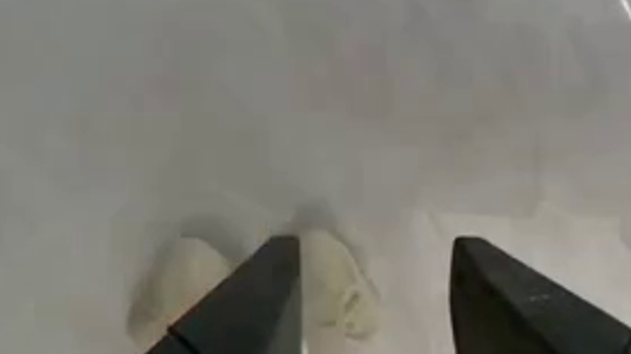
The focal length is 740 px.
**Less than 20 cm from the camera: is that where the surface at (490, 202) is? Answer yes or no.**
Yes.

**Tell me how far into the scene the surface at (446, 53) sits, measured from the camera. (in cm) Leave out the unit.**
13.3

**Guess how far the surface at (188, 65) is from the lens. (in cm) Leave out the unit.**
13.7

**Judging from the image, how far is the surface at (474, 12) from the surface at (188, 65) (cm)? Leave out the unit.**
5.2

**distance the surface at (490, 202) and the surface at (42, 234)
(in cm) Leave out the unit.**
8.9

